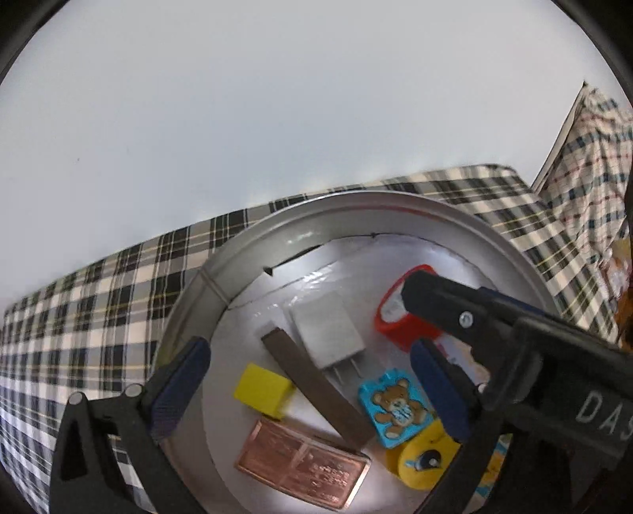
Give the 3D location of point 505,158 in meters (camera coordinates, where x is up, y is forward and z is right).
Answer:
(0.203, 0.298, 0.349)

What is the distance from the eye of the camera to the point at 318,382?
14.2 centimetres

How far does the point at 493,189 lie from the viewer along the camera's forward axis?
0.282m

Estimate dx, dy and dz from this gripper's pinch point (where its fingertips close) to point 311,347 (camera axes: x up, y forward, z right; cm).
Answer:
(-1.7, 3.3, 0.0)

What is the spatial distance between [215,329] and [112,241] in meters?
0.182

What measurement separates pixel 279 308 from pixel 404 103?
0.772ft

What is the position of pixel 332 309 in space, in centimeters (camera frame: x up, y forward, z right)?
(-2.8, 17.9, 1.6)

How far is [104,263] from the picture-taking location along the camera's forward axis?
0.781ft

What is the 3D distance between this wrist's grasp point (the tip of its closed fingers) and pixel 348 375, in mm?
52

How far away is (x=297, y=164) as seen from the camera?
0.232 m

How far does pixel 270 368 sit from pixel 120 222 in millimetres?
226

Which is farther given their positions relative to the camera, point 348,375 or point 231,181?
point 231,181

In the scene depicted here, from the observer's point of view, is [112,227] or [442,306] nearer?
[442,306]

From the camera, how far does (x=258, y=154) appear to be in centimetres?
21.0

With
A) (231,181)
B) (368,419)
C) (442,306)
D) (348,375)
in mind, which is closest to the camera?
(442,306)

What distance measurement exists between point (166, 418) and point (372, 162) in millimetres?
288

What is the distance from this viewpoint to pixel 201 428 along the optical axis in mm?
143

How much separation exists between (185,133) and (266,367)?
0.204 metres

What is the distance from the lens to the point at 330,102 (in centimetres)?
18.3

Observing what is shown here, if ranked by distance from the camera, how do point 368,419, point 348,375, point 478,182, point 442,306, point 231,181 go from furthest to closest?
point 478,182, point 231,181, point 348,375, point 368,419, point 442,306

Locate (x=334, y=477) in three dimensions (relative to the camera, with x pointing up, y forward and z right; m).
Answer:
(-0.121, 0.105, 0.013)

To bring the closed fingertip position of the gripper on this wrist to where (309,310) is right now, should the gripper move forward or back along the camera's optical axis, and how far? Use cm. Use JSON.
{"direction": "forward", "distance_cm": 4.9}

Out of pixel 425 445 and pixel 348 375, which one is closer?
pixel 425 445

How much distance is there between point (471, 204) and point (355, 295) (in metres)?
0.218

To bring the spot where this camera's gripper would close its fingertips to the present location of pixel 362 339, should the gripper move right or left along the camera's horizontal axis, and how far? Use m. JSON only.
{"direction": "right", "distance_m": 0.038}

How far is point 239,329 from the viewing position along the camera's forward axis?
0.183m

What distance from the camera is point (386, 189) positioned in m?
0.278
